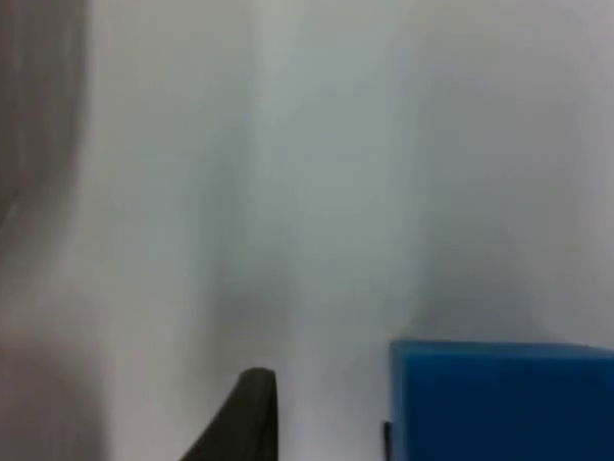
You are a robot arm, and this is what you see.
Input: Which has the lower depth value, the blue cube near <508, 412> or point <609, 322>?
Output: The blue cube near <508, 412> is closer.
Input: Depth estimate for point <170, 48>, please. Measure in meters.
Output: Its depth is about 0.188 meters.
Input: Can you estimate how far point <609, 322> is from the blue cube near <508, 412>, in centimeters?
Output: I get 6.3 centimeters.
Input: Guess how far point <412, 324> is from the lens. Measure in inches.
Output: Maybe 6.7 inches.
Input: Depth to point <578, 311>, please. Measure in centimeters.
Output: Roughly 16.6 centimeters from the viewpoint.
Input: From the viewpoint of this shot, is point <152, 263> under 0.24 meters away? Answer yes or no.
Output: yes
